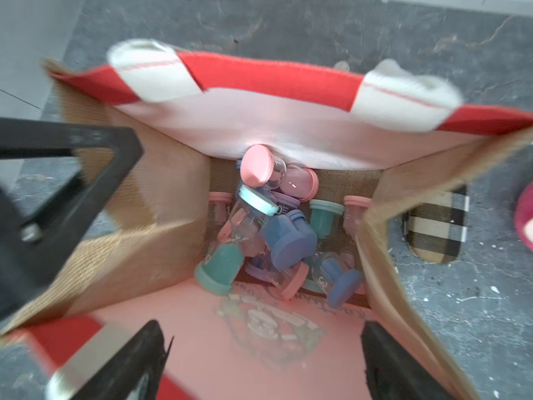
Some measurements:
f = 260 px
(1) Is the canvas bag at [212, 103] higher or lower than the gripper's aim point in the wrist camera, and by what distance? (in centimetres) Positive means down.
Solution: -6.0
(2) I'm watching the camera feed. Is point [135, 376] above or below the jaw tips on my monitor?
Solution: below
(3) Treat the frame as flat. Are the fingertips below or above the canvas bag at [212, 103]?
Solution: below
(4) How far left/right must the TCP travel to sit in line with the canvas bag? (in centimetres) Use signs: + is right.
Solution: -3.7
